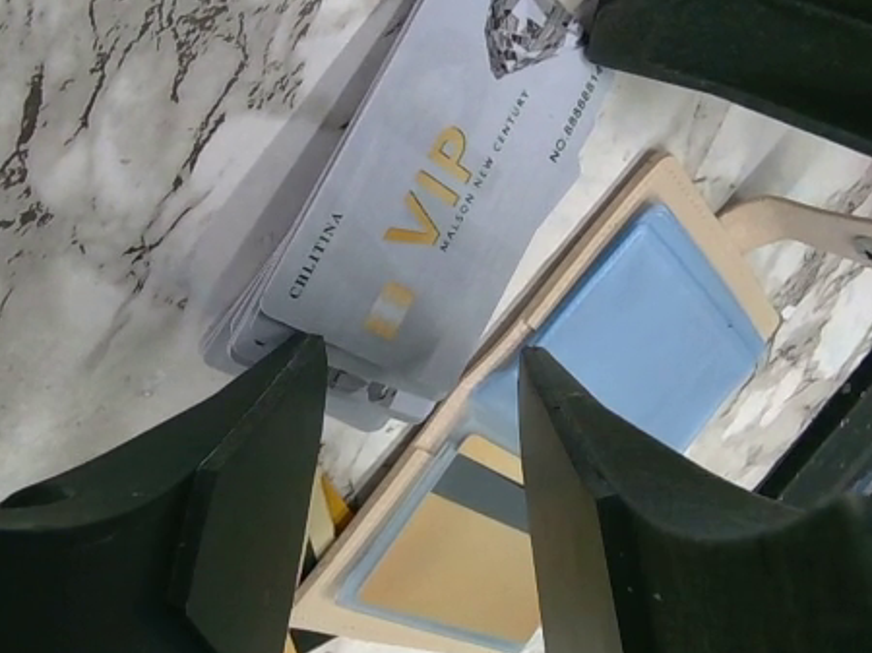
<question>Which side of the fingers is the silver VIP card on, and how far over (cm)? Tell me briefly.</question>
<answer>Roughly 0.8 cm right for the silver VIP card.</answer>
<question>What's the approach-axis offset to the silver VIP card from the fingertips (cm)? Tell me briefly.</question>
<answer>4.0 cm in the pointing direction.</answer>
